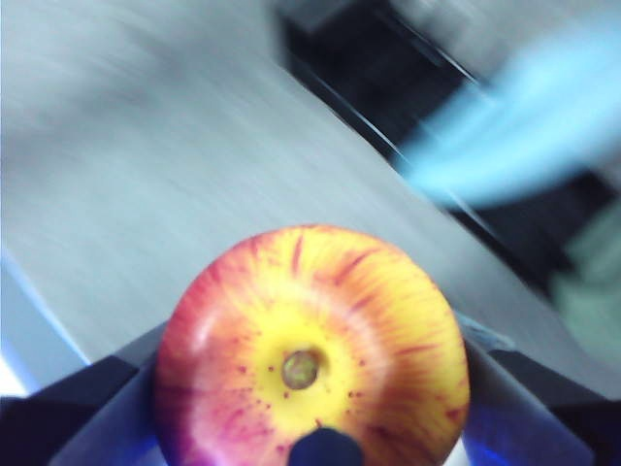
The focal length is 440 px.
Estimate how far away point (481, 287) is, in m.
0.37
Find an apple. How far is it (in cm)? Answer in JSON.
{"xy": [313, 327], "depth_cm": 8.3}
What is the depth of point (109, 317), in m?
0.37
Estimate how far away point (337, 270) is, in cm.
8.6
